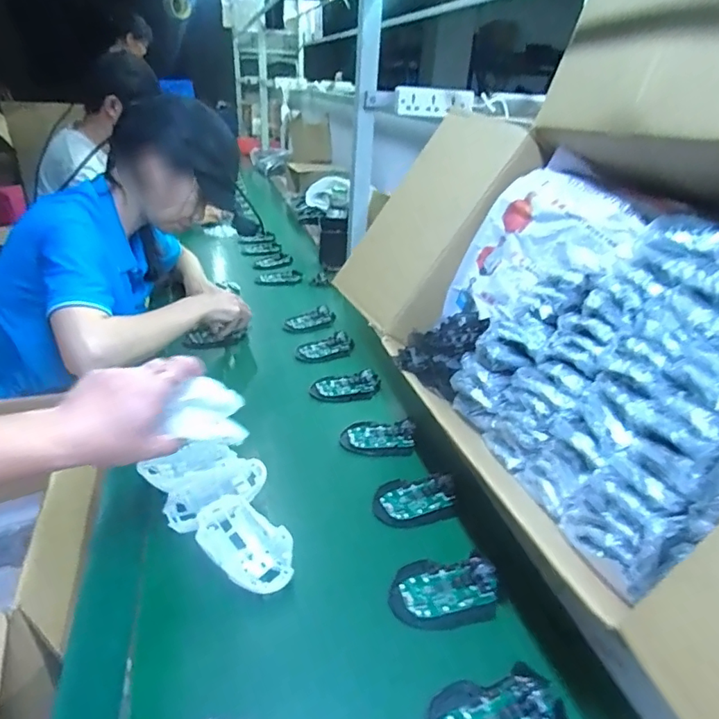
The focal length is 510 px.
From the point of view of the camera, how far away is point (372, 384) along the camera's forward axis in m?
0.84

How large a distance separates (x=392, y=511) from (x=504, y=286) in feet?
1.12

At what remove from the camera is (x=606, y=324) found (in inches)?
20.32

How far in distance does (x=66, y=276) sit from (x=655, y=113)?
73.6 cm

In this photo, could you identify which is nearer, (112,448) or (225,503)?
(112,448)

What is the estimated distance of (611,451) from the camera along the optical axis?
0.45m

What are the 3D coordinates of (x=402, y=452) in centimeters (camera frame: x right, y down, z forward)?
(5.9, 12.8, 69.7)

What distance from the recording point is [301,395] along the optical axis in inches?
31.74

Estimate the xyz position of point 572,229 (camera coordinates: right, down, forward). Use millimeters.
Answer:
(264, -161, 632)

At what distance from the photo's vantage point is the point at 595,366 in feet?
1.66

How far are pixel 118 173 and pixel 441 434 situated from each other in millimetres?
692

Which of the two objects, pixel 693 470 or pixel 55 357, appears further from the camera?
pixel 55 357

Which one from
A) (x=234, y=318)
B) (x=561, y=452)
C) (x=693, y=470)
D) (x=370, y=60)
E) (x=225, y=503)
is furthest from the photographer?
(x=370, y=60)

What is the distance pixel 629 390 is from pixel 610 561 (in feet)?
0.49

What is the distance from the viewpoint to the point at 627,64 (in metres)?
0.54

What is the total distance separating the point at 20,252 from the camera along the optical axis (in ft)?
2.49

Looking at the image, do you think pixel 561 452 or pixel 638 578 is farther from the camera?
pixel 561 452

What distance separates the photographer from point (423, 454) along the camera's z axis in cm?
77.1

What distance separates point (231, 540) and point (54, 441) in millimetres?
208

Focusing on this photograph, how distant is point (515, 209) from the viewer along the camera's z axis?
695mm

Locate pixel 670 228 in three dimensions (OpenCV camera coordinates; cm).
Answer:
(31.6, -13.3, 51.8)

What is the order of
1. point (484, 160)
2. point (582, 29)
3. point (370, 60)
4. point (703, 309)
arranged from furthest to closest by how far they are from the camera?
point (370, 60)
point (484, 160)
point (582, 29)
point (703, 309)

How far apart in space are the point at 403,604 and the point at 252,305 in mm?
760
